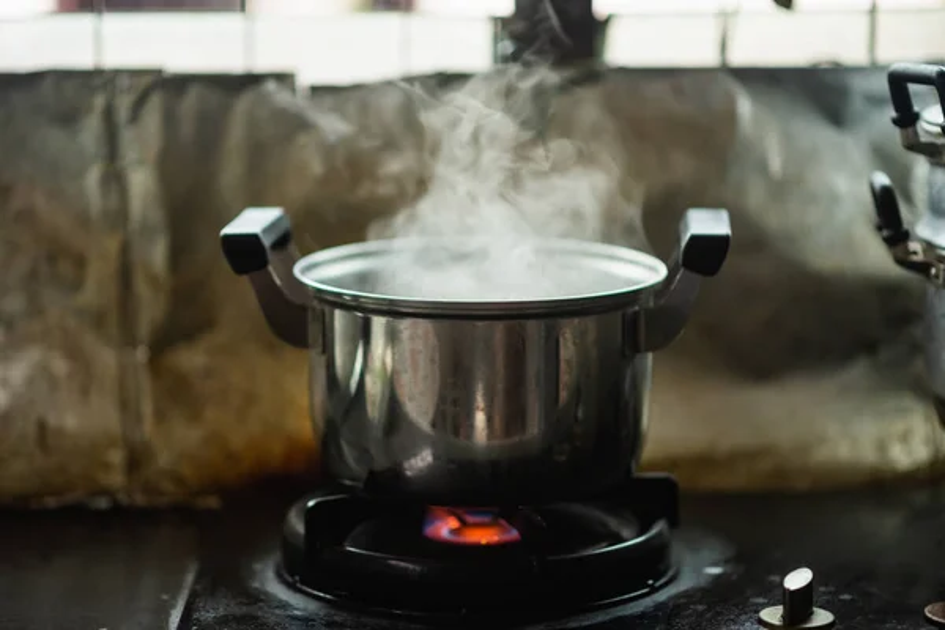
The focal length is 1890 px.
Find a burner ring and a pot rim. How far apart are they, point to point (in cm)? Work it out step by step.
Burner ring: pixel (463, 570), depth ≈ 116.2 cm
Pot rim: pixel (482, 307), depth ≈ 111.6 cm
Gap in the image plane ≈ 16.2 cm
Depth gap = 116.2 − 111.6 = 4.6 cm
Total distance = √(gap in the image plane² + depth gap²) = √(16.2² + 4.6²) = 16.8 cm
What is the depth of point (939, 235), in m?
1.20
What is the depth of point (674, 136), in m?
1.38
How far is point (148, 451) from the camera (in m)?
1.40
